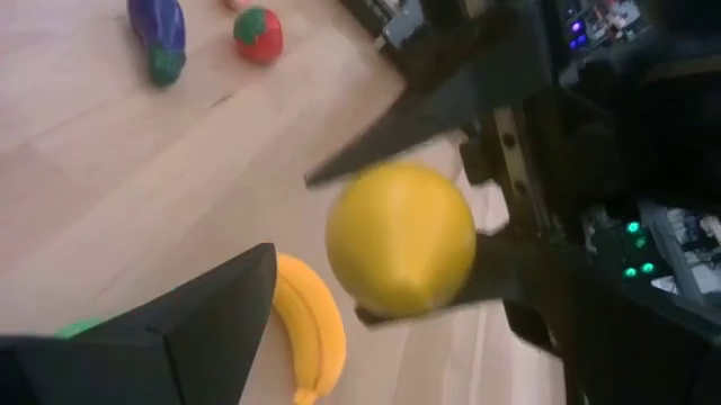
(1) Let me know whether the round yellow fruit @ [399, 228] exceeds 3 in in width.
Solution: no
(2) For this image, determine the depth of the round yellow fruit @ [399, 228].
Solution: ~93 mm
